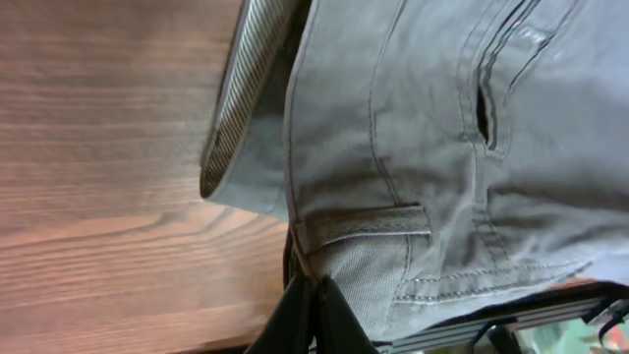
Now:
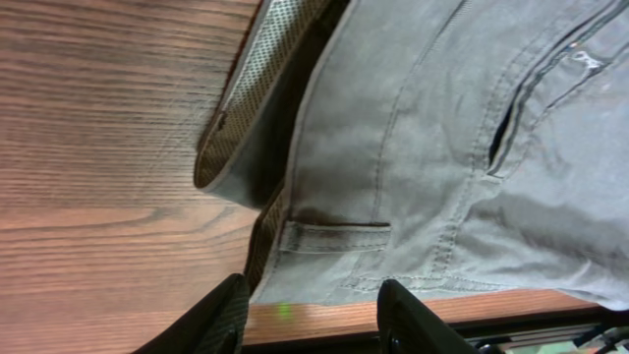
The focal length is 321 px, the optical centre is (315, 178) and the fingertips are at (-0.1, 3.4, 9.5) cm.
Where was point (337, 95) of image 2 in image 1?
[314, 107]
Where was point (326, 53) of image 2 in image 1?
[295, 72]
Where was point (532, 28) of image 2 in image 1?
[470, 14]
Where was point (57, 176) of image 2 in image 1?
[74, 191]
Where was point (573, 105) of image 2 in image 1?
[533, 78]
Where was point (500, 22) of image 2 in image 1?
[440, 14]
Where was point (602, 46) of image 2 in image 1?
[543, 21]
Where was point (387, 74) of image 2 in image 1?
[353, 80]
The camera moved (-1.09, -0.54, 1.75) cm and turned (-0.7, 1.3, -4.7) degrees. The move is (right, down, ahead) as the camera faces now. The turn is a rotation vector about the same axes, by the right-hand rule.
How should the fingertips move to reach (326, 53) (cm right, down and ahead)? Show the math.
Same point in image 1: (295, 72)
Lens distortion: small
Corrected for the turn = (295, 72) rotated by (0.7, -1.3, 4.7) degrees = (297, 66)
Shift in x = 297 - 326 = -29 px
Pixels from centre = 297 - 315 = -18 px
Depth = (focal length * move right - pixels from centre * move ahead) / shift = (321 * (-1.09) - (-18) * 1.75) / (-29) = (-349.89 - (-31.5)) / (-29) = -318.39 / (-29) = 11.0 cm
Right of the camera = (x - centre x) * depth / focal length = (326 - 315) * 11.0 / 321 = 0.4 cm
Down from the camera = (y - centre y) * depth / focal length = (53 - 178) * 11.0 / 321 = -4.3 cm
Offset = (right, down, depth) - fingertips = (0.4, -4.3, 11.0) - (-0.1, 3.4, 9.5) = (0.5, -7.7, 1.5) cm
Would the fingertips close on that exact spot? no
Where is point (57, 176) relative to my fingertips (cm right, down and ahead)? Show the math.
Same point in image 1: (74, 191)
Lens distortion: small
Corrected for the turn = (74, 191) rotated by (0.7, -1.3, 4.7) degrees = (62, 167)
Shift in y = 167 - 176 = -9 px, too small to triangulate
Estimated depth ≈ 15.5 cm
Right of the camera ≈ -12.7 cm
Down from the camera ≈ -0.1 cm
Offset = (right, down, depth) - fingertips = (-12.7, -0.1, 15.5) - (-0.1, 3.4, 9.5) = (-12.6, -3.5, 6.0) cm
Would the fingertips close on that exact spot? no
